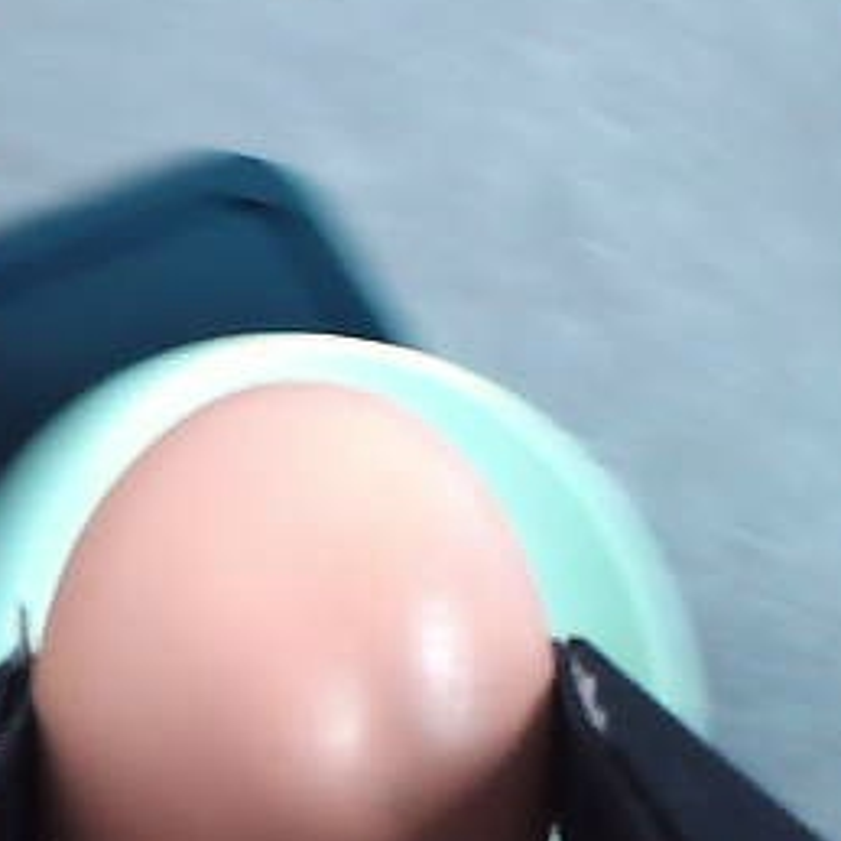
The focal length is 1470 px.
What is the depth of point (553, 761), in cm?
11.6
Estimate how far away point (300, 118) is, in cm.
39.9
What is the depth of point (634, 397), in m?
0.391
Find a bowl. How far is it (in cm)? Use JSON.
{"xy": [608, 592], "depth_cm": 29.3}
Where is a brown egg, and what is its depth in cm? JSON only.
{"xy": [300, 664], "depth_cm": 10.8}
